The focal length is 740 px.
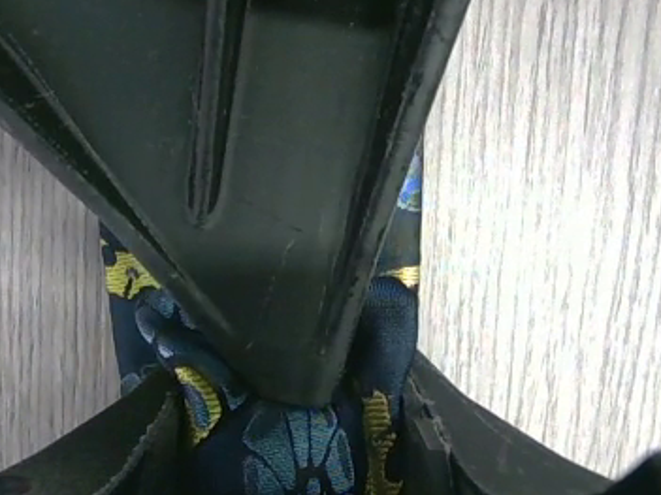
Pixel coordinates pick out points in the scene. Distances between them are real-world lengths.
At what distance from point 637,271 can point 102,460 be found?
0.117 m

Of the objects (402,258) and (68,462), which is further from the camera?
(402,258)

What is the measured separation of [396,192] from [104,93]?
0.035m

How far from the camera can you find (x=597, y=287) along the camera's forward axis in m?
0.156

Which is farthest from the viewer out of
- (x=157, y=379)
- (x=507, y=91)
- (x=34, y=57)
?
(x=507, y=91)

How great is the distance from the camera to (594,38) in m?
0.151

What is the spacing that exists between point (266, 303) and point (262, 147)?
0.084ft

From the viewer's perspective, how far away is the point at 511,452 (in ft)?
0.285

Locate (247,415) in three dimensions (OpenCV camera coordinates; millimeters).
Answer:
(-13, 25, 111)

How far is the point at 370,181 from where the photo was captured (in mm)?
86

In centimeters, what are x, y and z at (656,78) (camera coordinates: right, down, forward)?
(6.7, -3.5, 15.2)

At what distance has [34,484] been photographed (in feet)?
0.244

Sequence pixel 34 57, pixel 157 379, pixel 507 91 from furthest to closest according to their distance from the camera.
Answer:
1. pixel 507 91
2. pixel 157 379
3. pixel 34 57

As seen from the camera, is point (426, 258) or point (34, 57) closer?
point (34, 57)

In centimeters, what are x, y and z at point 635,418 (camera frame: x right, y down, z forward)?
(6.6, 3.7, 15.9)

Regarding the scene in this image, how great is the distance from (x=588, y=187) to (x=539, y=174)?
1.1 cm

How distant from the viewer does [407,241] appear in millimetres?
119

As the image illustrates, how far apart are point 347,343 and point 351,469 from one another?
0.020 m

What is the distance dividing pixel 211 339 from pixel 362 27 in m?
0.052

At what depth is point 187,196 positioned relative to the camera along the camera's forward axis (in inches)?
3.47

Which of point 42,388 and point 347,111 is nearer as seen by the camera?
point 347,111

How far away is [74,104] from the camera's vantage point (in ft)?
0.270

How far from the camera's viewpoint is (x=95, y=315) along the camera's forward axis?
15.1 cm
